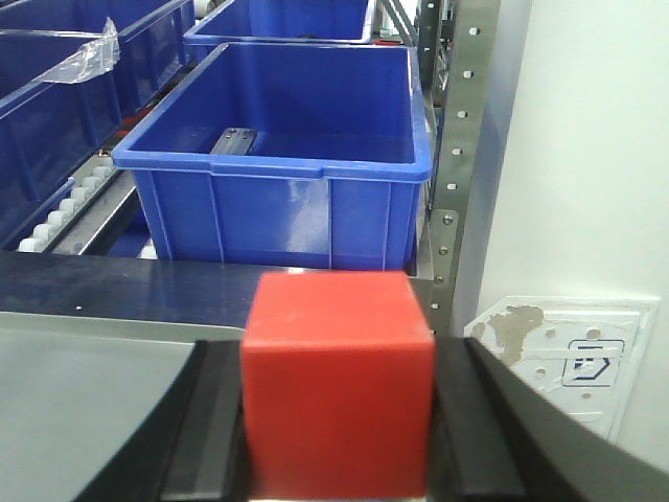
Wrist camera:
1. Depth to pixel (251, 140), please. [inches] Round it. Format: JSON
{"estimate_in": 35}
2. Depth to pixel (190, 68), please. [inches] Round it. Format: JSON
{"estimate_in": 53}
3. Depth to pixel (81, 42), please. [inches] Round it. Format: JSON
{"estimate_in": 39}
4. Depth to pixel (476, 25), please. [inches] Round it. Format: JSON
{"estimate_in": 24}
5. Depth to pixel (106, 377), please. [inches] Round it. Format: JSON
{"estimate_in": 18}
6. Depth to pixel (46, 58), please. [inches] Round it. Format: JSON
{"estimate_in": 39}
